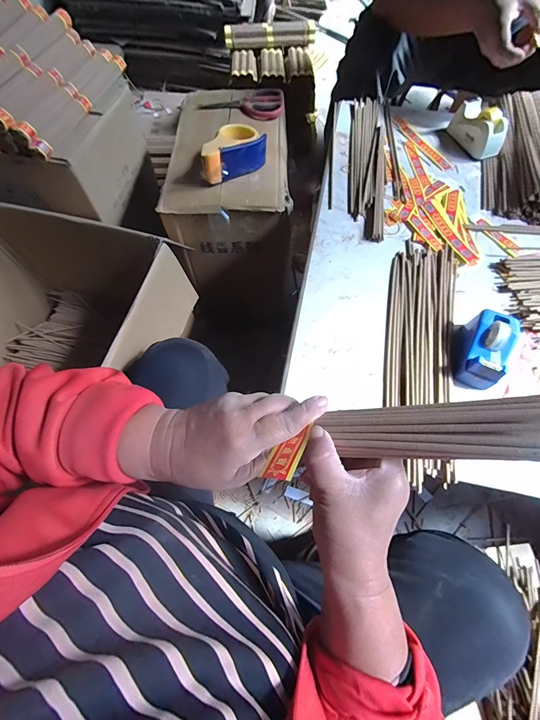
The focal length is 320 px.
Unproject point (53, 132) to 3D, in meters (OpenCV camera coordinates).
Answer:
(-0.415, -0.437, 0.611)

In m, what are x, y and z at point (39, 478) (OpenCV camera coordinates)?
(-0.174, 0.090, 0.240)

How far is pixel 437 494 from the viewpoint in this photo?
0.800 m

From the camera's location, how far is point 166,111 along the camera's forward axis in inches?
54.92

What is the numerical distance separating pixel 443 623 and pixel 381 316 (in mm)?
384

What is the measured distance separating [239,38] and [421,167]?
0.919 meters

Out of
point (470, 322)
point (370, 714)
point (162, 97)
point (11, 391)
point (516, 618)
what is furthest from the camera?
point (162, 97)

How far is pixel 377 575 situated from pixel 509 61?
2.884 feet

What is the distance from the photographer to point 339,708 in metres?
0.197

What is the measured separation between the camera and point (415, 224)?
22.47 inches

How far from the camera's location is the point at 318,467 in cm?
20.9

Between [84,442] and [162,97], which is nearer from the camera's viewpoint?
[84,442]

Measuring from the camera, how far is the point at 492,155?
0.635m

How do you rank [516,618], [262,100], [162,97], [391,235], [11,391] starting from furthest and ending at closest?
[162,97]
[262,100]
[391,235]
[516,618]
[11,391]

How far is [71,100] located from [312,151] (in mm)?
916

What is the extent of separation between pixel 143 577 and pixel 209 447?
8.4cm

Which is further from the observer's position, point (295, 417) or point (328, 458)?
point (295, 417)

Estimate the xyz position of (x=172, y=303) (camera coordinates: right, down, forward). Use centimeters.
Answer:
(-18.5, -10.6, 60.3)

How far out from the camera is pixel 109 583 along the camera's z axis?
0.590 feet

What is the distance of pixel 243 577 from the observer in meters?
0.254

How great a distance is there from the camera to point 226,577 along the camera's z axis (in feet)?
0.744

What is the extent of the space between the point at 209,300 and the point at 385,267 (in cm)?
49.1

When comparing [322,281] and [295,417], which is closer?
[295,417]
